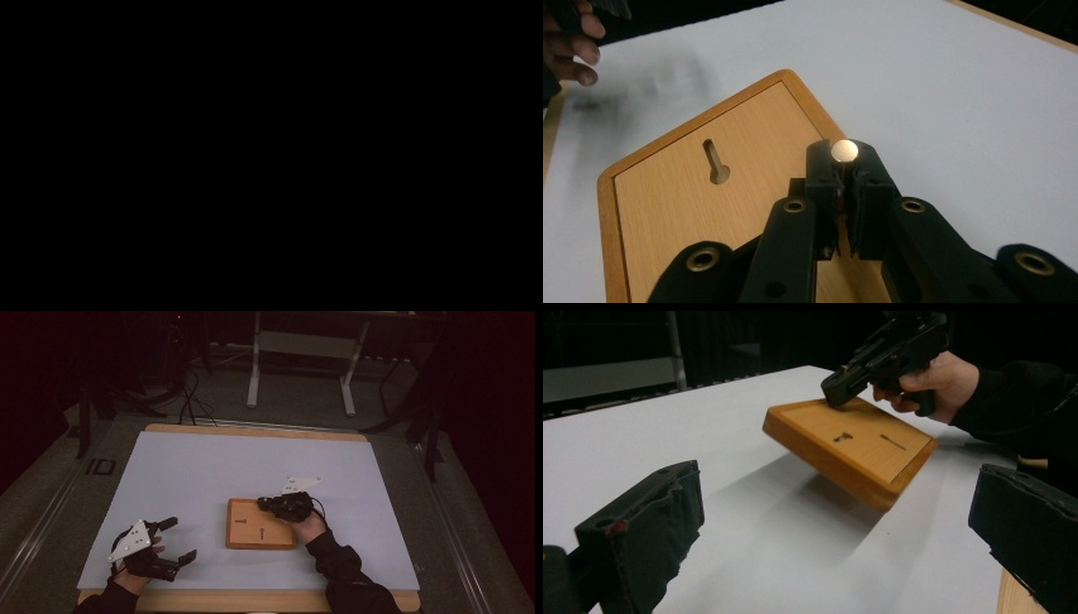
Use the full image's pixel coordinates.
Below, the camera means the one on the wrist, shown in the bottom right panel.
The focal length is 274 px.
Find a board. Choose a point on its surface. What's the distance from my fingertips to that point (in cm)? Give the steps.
Where the fingertips would meet: pixel (835, 478), depth: about 11.2 cm
Board: pixel (858, 446), depth: about 21.5 cm
Forward = object depth - fingertip depth = 21.5 - 11.2 = 10.3 cm
Right of the fingertips: about 2.8 cm
Down from the fingertips: about -1.9 cm
Straight-line distance = sqrt(forward^2 + right^2 + down^2) = sqrt(10.3^2 + 2.8^2 + (-1.9)^2) = 10.8 cm
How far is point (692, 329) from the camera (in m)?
1.945
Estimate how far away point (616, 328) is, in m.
1.579
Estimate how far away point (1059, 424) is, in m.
0.304
